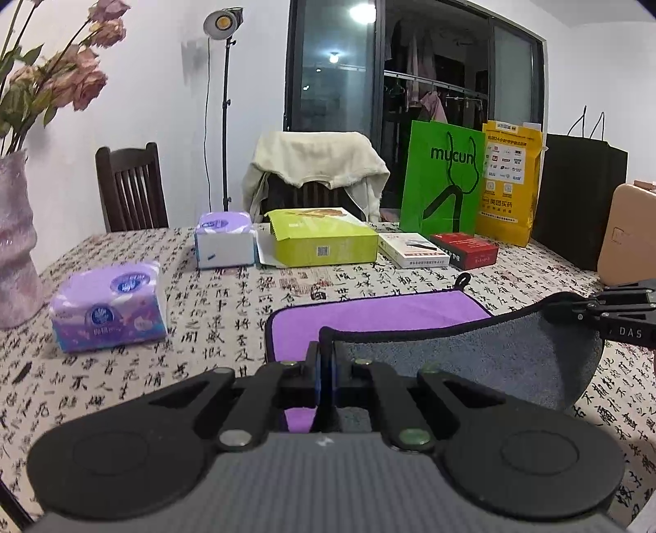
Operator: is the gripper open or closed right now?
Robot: can't tell for sure from this view
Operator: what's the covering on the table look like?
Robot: white with black writing-like characters
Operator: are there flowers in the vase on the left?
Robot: yes, there are pinkish flowers in it.
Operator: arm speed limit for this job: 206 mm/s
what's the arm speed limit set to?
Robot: 206 mm/s
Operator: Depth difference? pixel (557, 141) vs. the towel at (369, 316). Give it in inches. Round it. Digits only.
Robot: 10
